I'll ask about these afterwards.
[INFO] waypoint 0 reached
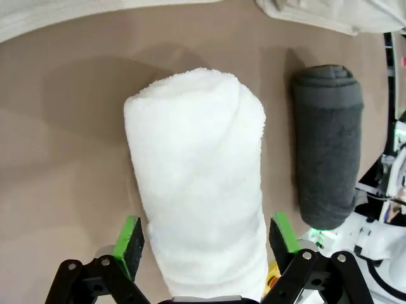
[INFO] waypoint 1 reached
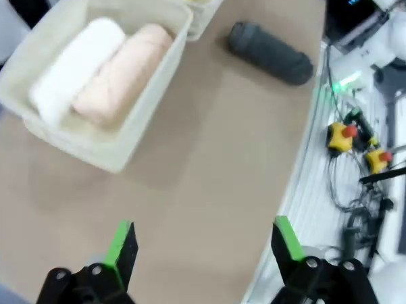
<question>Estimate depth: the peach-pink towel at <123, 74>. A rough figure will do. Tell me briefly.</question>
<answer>Looks like 370 mm.</answer>
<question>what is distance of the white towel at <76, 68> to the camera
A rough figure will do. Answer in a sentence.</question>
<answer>I'd say 359 mm.</answer>
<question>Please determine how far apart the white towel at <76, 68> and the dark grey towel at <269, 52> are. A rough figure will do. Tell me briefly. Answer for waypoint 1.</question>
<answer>Around 383 mm, point to point.</answer>
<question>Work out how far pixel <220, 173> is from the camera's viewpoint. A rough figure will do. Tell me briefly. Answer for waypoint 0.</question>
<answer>Approximately 117 mm.</answer>
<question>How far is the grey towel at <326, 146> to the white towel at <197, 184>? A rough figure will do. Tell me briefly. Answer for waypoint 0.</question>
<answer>Straight line: 164 mm.</answer>
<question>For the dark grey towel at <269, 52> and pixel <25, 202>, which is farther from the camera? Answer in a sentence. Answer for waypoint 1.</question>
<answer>The dark grey towel at <269, 52> is farther.</answer>
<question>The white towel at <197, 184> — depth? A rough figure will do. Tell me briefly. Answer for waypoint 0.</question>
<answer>Depth: 117 mm.</answer>
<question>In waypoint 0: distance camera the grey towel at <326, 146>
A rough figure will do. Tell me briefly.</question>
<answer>About 214 mm from the camera.</answer>
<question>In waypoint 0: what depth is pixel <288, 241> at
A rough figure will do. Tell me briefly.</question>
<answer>Roughly 110 mm from the viewpoint.</answer>
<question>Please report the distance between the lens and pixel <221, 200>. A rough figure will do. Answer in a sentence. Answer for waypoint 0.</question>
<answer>It's 122 mm away.</answer>
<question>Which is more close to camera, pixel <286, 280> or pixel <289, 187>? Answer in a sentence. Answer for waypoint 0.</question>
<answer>It looks like pixel <286, 280> is nearer.</answer>
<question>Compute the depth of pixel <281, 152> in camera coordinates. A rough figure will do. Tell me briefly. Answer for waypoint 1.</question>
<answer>Looks like 506 mm.</answer>
